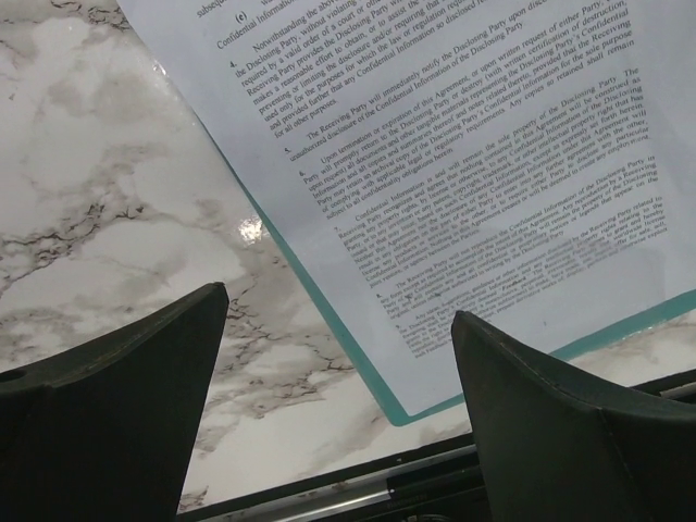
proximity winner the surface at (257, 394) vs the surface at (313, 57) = The surface at (313, 57).
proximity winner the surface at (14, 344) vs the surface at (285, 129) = The surface at (285, 129).
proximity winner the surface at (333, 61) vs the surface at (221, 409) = The surface at (333, 61).
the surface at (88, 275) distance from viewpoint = 9 inches.
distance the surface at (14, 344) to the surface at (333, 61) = 9 inches.
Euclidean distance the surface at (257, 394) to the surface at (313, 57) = 8 inches.
